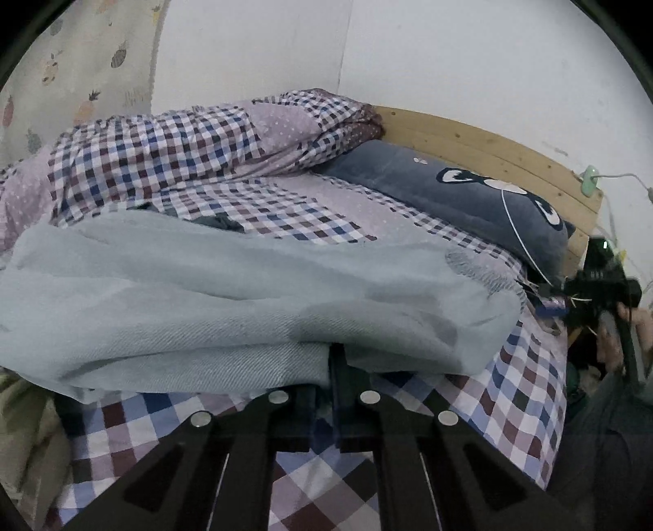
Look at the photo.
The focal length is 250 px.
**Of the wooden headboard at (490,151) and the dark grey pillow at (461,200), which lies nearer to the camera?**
the dark grey pillow

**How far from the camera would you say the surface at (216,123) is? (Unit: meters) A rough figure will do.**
approximately 0.61 meters

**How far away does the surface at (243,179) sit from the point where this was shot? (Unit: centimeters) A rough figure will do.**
approximately 71 centimeters

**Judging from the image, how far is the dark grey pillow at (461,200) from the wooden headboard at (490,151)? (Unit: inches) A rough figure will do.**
approximately 16 inches

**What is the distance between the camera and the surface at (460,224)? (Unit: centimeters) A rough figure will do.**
approximately 67 centimeters

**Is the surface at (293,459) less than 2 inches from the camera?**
no

